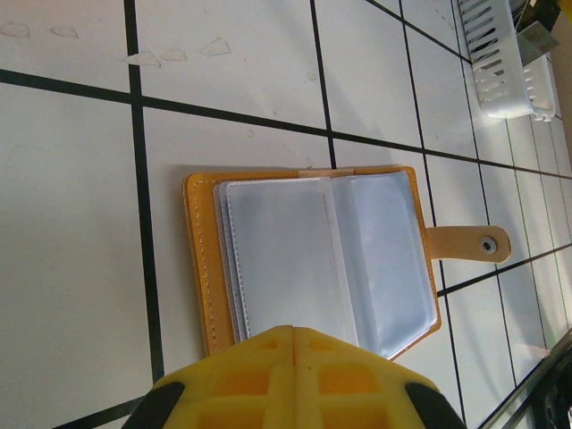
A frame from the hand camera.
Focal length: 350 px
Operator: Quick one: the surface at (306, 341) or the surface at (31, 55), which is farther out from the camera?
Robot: Probably the surface at (31, 55).
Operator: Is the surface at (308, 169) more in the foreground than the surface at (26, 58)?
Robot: no
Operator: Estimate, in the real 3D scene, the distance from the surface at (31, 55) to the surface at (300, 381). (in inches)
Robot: Roughly 5 inches.
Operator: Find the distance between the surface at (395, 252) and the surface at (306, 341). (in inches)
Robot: Somewhere around 5 inches.
